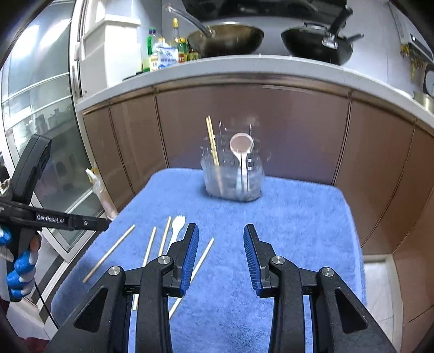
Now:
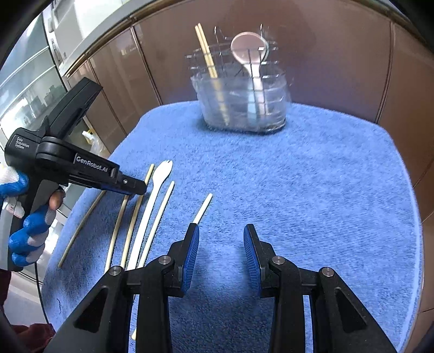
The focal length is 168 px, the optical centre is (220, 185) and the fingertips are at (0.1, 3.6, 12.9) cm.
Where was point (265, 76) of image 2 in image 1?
[249, 168]
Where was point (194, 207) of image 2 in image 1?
[203, 246]
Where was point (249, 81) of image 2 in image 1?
[239, 169]
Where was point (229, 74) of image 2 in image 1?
[226, 162]
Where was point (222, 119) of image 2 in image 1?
[219, 191]
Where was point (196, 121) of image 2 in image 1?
[199, 188]
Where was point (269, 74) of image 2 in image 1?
[252, 165]
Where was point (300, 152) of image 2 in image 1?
[268, 213]
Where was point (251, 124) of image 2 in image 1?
[237, 196]
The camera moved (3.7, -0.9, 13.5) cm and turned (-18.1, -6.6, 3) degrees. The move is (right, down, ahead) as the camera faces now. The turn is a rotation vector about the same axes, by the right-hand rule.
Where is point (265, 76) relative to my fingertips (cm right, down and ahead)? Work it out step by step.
In image 1: (249, 168)
Lens distortion: too large to triangulate
Estimated depth: about 17.9 cm
Right of the camera: about 5.9 cm
Down from the camera: about -14.1 cm
Offset = (right, down, depth) - fingertips = (5.9, -14.1, 17.9) - (0.1, 3.6, 12.9) = (5.8, -17.7, 5.0) cm
Between the fingers? no
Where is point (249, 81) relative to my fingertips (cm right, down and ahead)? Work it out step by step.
In image 1: (239, 169)
Lens distortion: too large to triangulate
Estimated depth: about 19.1 cm
Right of the camera: about 3.8 cm
Down from the camera: about -13.8 cm
Offset = (right, down, depth) - fingertips = (3.8, -13.8, 19.1) - (0.1, 3.6, 12.9) = (3.7, -17.4, 6.2) cm
Between the fingers? no
